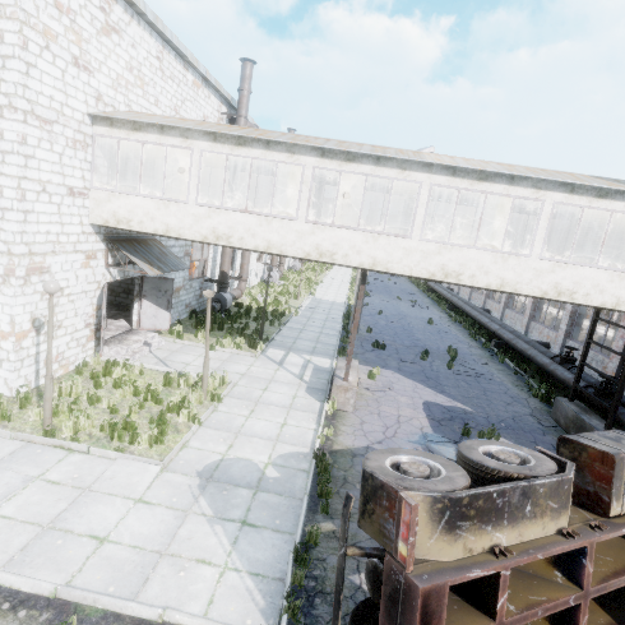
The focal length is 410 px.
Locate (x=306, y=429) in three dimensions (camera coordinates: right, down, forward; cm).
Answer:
(-16, 320, 1124)

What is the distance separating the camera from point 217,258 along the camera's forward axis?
78.7 ft

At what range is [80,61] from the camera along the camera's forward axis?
1075 centimetres

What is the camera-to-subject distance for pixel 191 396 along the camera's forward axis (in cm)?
1169

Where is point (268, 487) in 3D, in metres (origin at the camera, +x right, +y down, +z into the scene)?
(-0.91, 3.64, 8.52)

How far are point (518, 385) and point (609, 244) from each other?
24.9 meters

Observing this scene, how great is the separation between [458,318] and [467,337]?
644cm

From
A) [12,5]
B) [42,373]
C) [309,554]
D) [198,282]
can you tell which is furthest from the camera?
[198,282]

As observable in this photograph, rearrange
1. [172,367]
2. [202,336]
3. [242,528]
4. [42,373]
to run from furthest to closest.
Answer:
[202,336] > [172,367] > [42,373] > [242,528]

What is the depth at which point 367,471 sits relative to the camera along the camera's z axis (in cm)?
466

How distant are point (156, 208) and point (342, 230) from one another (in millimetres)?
5444

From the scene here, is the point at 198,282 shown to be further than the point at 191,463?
Yes

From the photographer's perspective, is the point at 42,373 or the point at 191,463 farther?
the point at 42,373

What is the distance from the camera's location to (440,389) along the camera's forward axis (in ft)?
52.6

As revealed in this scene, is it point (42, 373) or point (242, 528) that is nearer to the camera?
point (242, 528)

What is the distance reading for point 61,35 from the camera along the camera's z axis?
32.8 ft

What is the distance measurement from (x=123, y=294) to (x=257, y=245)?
1096cm

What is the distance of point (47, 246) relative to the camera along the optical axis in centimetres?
1075

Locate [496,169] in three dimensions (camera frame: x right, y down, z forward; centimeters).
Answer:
(488, -381, 1075)

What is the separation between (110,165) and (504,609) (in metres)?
14.1

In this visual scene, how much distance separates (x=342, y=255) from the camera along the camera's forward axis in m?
11.5

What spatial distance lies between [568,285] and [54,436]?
13.1m

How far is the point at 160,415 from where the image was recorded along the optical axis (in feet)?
33.2
